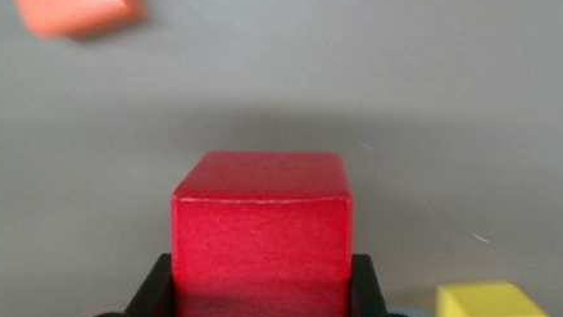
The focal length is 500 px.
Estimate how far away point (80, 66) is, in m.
0.299
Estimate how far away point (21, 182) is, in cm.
30.4
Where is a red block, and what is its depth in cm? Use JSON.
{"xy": [260, 218], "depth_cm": 13.9}
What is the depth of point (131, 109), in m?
0.303
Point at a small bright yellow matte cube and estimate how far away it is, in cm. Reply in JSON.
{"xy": [472, 306], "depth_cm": 30.3}
